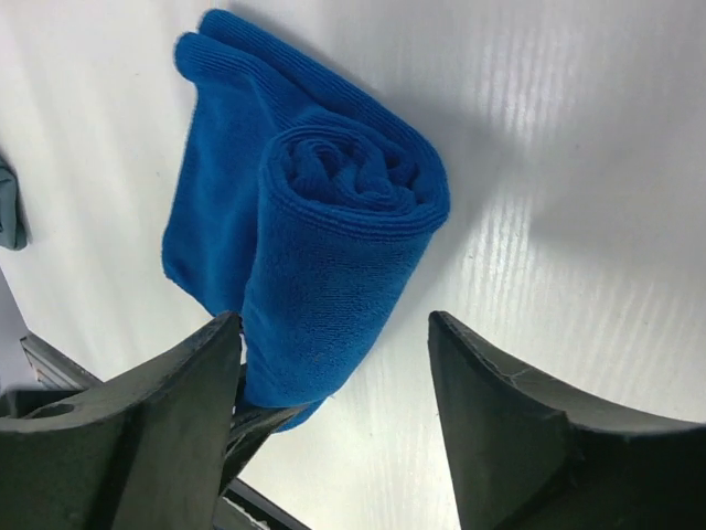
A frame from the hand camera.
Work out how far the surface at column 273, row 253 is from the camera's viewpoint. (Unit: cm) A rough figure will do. 15
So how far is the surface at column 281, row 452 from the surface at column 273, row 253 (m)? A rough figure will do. 0.23
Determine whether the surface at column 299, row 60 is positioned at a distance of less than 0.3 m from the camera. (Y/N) Y
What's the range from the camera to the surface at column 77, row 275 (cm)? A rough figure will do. 45
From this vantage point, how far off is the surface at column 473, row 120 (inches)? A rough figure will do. 6
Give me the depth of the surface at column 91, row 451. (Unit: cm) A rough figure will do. 6
